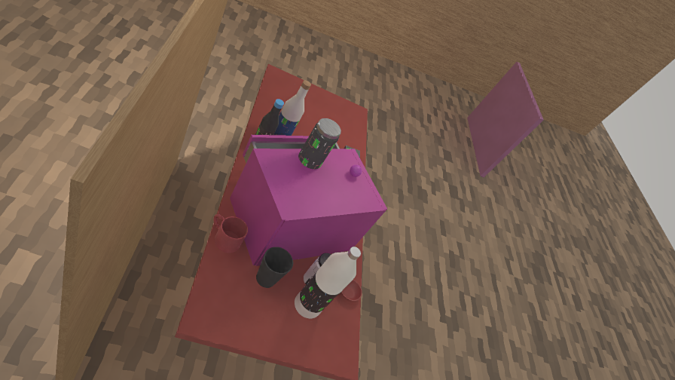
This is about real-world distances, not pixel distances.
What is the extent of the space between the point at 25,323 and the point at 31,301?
92 millimetres

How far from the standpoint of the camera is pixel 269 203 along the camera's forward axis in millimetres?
1263

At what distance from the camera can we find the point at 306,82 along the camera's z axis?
5.149 ft

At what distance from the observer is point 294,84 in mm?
2069

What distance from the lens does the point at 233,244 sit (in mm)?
1329

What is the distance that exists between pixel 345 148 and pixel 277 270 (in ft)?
2.174

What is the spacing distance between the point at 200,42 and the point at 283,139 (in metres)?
0.470

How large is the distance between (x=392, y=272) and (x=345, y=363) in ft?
5.037

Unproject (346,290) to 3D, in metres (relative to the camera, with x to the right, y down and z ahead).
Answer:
(0.028, 0.327, 1.464)

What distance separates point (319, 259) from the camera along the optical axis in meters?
1.343

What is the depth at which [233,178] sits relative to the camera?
61.10 inches

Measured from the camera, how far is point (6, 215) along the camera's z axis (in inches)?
77.94

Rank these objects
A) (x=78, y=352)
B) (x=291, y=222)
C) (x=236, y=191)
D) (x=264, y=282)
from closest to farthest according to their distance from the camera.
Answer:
(x=291, y=222), (x=264, y=282), (x=236, y=191), (x=78, y=352)

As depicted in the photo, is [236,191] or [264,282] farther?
[236,191]

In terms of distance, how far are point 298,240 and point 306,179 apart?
0.184m

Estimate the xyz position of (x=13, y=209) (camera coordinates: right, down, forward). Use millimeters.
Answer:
(-1446, 89, 2007)

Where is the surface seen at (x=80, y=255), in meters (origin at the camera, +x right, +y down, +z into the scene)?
(-0.549, 0.141, 0.964)

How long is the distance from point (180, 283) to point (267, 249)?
3.434 ft

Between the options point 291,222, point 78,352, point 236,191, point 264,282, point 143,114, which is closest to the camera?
point 143,114

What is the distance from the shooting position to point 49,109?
7.934 ft

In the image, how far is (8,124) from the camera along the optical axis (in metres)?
2.258

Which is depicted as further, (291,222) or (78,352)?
(78,352)

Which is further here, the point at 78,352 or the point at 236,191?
the point at 78,352
